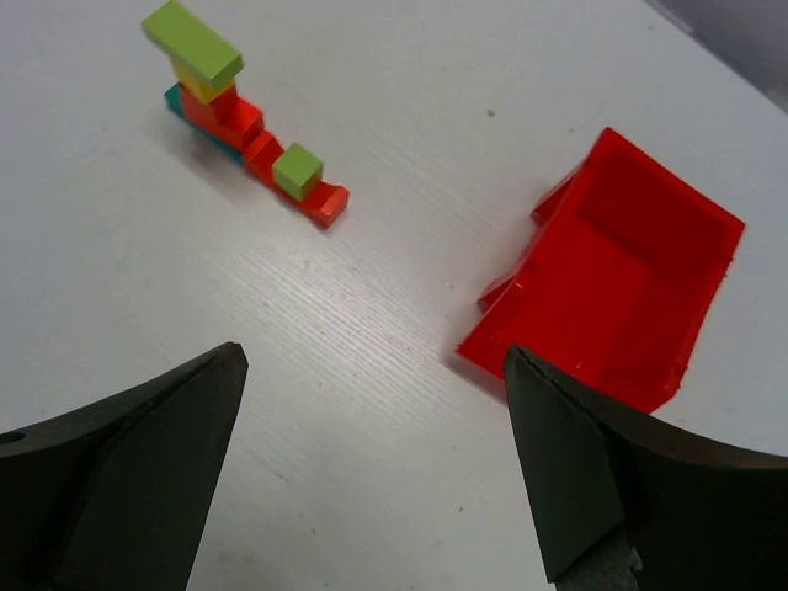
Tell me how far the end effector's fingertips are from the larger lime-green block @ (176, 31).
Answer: 22.7 cm
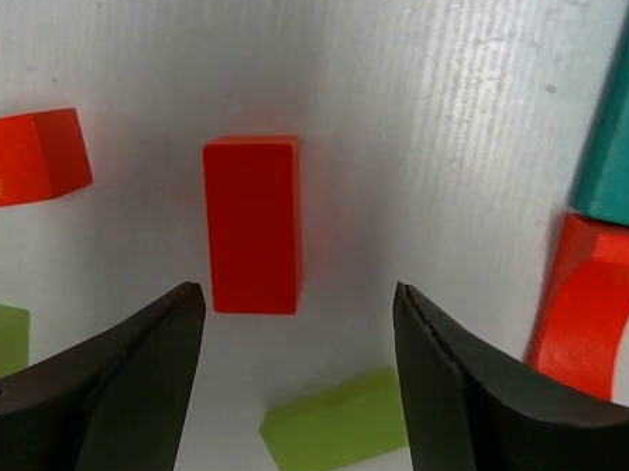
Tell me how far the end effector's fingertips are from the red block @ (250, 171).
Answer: 3.7 cm
